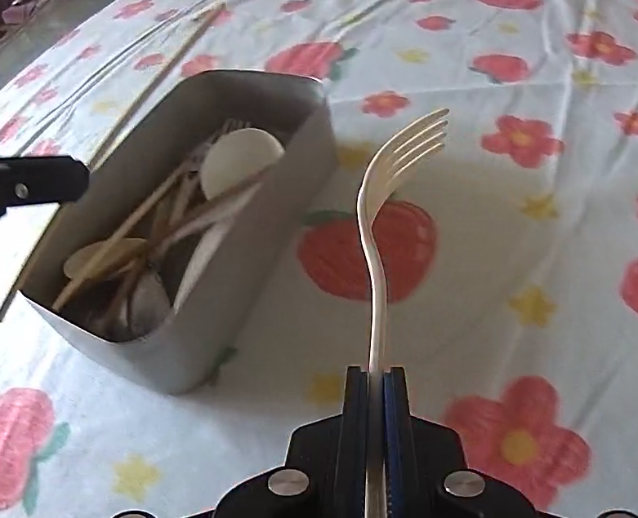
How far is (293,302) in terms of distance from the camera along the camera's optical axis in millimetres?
273

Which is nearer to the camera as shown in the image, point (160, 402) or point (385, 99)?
point (160, 402)

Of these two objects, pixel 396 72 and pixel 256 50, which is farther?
pixel 256 50

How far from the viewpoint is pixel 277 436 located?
0.227 metres

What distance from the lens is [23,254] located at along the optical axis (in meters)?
0.344

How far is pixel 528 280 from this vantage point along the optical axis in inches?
9.98

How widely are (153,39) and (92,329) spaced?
0.401 meters

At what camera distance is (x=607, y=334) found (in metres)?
0.224

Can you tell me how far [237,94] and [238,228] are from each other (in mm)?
148

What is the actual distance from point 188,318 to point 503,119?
10.19 inches

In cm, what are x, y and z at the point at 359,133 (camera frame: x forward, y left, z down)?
(35.3, -2.8, -9.0)

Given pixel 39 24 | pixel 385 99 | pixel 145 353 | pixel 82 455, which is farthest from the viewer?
pixel 39 24

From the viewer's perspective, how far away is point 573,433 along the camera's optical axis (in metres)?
0.198

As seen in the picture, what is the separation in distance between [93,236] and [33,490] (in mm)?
161

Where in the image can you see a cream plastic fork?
[377,309]

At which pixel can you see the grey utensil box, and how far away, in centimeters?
[256,266], 27.1 centimeters

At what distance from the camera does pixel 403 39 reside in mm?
432

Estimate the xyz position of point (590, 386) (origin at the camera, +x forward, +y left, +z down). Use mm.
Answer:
(211, -129, 62)

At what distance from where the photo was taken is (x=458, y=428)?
8.38 inches
